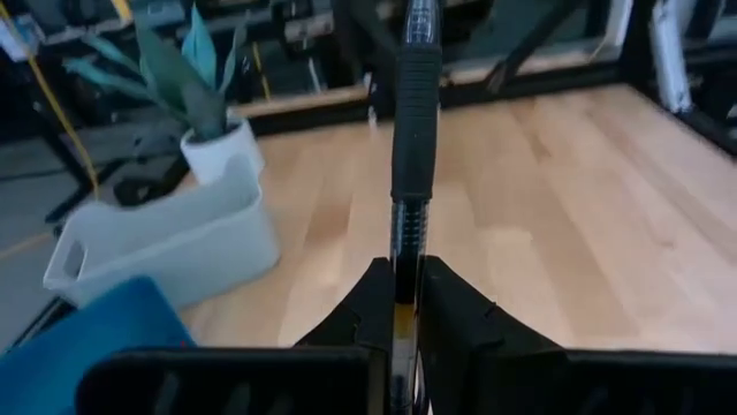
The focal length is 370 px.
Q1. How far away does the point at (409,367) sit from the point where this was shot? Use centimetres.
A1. 9.1

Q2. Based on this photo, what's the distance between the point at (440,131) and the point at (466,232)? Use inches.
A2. 9.1

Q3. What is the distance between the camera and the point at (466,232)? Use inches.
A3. 15.1

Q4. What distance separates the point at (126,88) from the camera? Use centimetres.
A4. 45.0

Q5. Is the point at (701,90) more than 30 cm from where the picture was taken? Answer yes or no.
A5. Yes

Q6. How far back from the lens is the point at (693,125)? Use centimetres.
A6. 46.2

